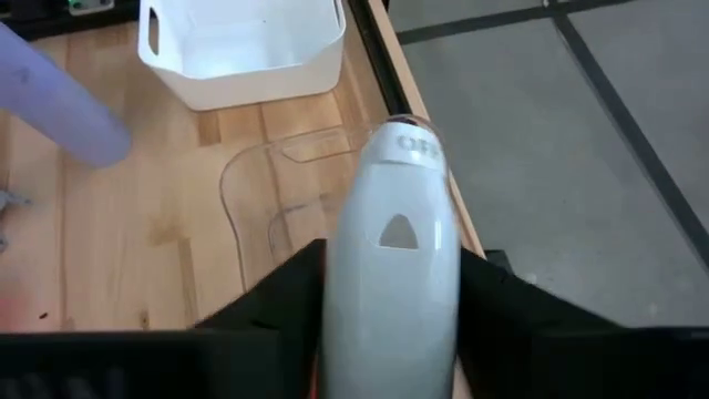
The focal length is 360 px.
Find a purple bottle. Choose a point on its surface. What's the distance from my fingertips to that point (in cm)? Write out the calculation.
Where the fingertips would meet: pixel (387, 256), depth ≈ 10.9 cm
Purple bottle: pixel (42, 95), depth ≈ 29.0 cm
Ahead = object depth - fingertip depth = 29.0 - 10.9 = 18.1 cm
Right of the fingertips ≈ -26.4 cm
Down from the fingertips ≈ -10.0 cm
Straight-line distance = √(ahead² + right² + down²) = √(18.1² + (-26.4)² + (-10.0)²) = 33.5 cm
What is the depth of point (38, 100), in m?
0.289
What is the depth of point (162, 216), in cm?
35.5
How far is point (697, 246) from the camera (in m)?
1.216
